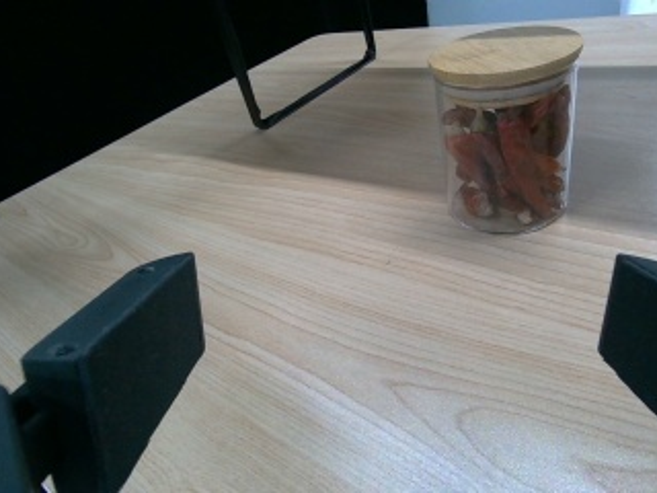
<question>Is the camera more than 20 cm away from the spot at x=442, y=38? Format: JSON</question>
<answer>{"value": true}</answer>
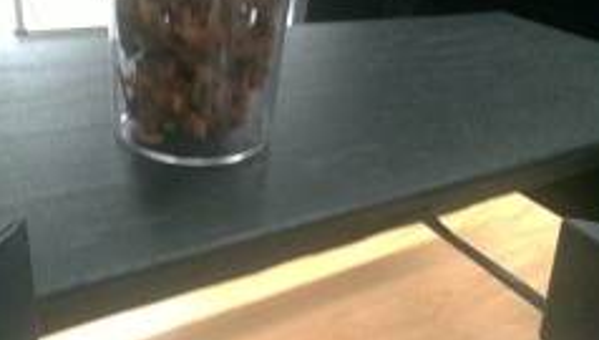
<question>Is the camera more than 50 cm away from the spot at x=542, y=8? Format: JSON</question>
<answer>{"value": true}</answer>
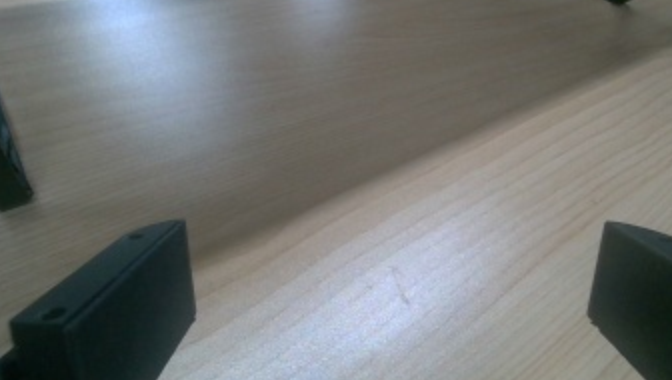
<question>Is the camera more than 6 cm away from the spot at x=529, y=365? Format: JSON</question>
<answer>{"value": true}</answer>
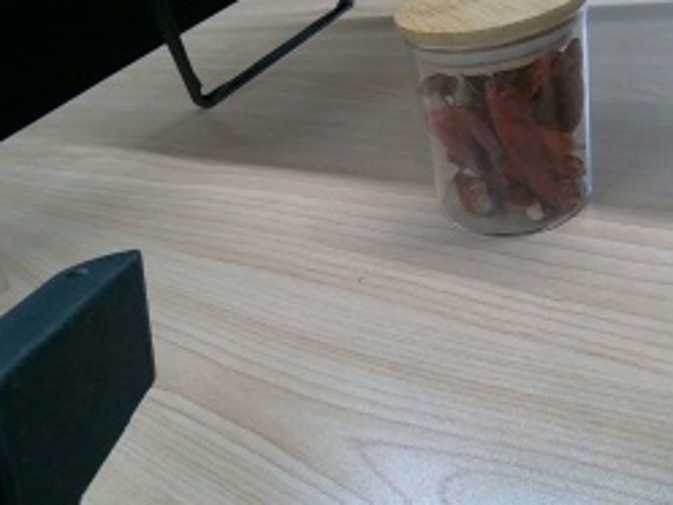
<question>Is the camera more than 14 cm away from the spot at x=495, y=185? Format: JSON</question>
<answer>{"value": true}</answer>
